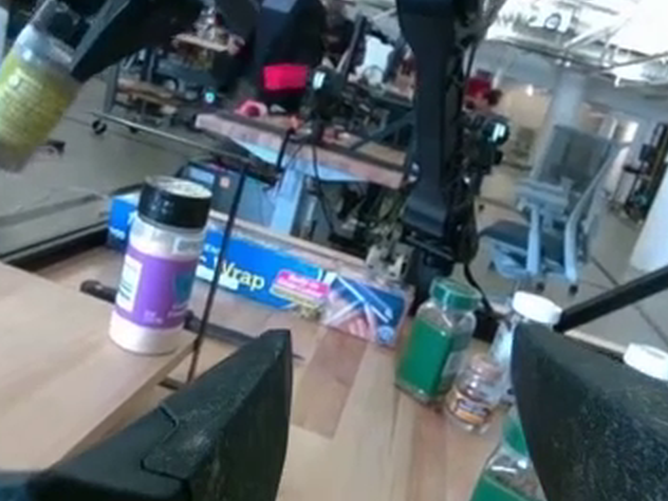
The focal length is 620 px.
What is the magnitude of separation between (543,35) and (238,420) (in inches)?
194.56

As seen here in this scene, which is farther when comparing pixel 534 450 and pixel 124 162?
pixel 124 162

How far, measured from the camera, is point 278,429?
0.091m

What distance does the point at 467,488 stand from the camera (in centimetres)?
44.1

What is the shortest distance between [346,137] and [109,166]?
232.5cm

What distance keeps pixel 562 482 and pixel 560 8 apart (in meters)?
4.936

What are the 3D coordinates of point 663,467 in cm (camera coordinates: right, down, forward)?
(3.4, 2.3, 6.3)

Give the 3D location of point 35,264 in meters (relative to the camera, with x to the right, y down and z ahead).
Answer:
(-0.281, 0.013, 0.580)

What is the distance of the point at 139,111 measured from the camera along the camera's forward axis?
4.648 metres

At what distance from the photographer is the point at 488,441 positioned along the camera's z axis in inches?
20.19

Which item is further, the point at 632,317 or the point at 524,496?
the point at 632,317

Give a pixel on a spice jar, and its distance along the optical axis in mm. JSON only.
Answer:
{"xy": [14, 93], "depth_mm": 352}

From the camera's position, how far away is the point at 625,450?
70 mm

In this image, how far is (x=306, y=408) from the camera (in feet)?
1.579

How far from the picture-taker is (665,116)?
440.4 cm

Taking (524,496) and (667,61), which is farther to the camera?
(667,61)

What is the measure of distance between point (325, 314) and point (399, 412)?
164 millimetres

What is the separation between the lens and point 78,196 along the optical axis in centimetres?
332.8
